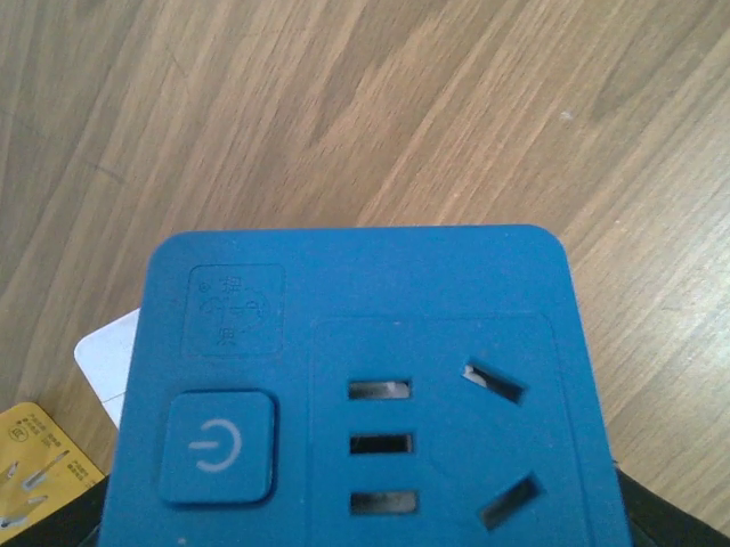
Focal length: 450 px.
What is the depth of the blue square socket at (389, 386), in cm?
5.5
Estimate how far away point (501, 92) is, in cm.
13.6
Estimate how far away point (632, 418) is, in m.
0.153
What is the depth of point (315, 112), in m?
0.147
